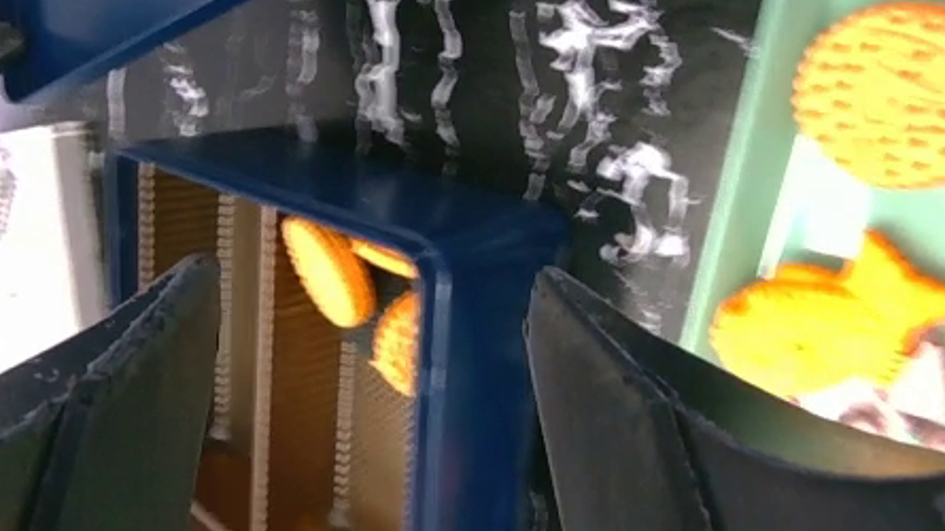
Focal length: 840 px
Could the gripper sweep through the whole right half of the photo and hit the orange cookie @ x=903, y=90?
yes

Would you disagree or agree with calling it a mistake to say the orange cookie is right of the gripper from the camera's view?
disagree

